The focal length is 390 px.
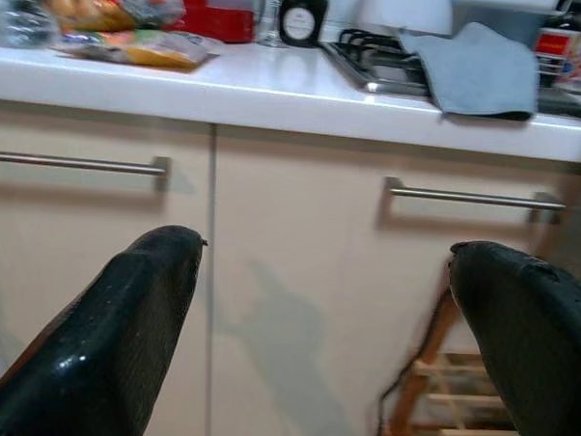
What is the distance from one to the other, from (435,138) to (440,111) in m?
0.026

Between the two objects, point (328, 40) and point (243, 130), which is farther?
point (328, 40)

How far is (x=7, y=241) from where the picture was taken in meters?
0.447

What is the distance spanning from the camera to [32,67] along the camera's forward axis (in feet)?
1.115

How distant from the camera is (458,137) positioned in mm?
379

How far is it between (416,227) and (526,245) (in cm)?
14.1

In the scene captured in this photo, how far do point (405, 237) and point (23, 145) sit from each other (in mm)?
415

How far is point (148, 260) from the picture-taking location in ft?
0.242

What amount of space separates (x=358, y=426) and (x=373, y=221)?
0.417 metres

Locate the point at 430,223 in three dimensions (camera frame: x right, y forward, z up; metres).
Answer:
(0.162, 0.448, -0.006)

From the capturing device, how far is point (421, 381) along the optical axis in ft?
1.821

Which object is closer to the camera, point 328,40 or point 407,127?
point 407,127

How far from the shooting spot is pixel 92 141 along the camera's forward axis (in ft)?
1.263

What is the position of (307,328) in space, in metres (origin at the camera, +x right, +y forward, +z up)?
(0.023, 0.533, -0.150)

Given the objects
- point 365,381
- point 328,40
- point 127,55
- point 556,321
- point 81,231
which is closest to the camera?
point 556,321

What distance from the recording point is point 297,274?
48.4 centimetres

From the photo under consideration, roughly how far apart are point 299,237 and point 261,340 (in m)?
0.179

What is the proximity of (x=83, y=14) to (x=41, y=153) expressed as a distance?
0.140m

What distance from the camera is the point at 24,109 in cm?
36.5

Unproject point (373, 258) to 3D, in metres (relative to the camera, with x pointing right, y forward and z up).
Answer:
(0.101, 0.474, -0.050)

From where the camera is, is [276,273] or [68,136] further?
[276,273]

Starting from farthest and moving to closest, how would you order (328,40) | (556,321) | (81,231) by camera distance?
(328,40)
(81,231)
(556,321)

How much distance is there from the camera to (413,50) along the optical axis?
463mm
